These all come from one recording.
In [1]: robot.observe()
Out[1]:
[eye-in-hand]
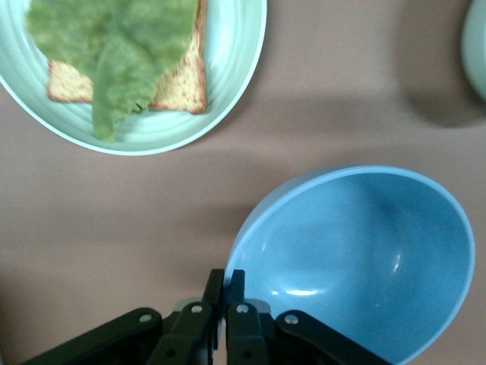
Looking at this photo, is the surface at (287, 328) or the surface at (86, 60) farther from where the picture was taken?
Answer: The surface at (86, 60).
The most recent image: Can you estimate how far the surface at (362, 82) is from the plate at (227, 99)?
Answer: 11 centimetres.
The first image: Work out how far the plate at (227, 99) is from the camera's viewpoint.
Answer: 22 centimetres.
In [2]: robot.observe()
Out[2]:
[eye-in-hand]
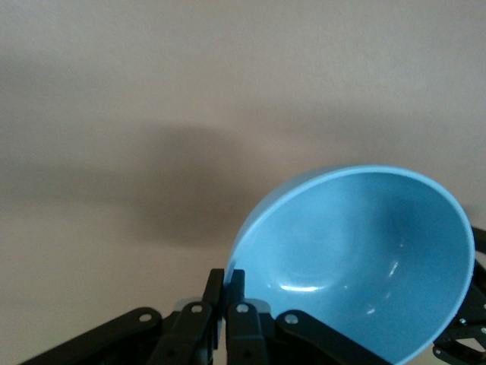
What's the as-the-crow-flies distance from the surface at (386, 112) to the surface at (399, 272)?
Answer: 19 centimetres.
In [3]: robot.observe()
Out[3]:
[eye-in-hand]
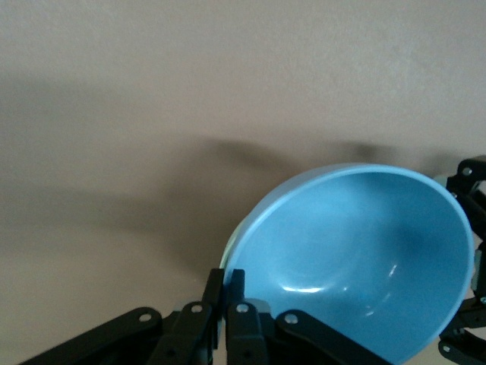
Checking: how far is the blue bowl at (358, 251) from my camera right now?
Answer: 19 centimetres.
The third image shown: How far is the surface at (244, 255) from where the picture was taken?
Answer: 18 centimetres.
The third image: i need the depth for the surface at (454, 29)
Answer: 23 centimetres.
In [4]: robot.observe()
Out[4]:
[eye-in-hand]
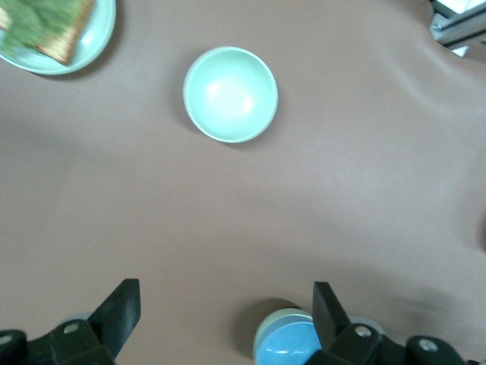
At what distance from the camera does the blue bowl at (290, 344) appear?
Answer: 56 centimetres.
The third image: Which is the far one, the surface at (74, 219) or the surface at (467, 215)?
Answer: The surface at (74, 219).
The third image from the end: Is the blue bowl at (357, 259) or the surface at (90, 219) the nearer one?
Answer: The blue bowl at (357, 259).
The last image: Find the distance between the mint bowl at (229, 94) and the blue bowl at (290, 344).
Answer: 47 centimetres.
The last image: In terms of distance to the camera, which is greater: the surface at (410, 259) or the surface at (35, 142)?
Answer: The surface at (410, 259).
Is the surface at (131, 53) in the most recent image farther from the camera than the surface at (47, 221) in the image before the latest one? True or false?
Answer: True.
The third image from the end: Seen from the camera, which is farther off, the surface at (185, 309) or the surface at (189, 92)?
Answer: The surface at (189, 92).
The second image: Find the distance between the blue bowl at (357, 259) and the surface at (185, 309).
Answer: 13 centimetres.
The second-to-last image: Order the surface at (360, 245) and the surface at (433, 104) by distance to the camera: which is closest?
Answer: The surface at (360, 245).
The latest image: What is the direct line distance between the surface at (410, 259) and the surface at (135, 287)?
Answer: 58 centimetres.
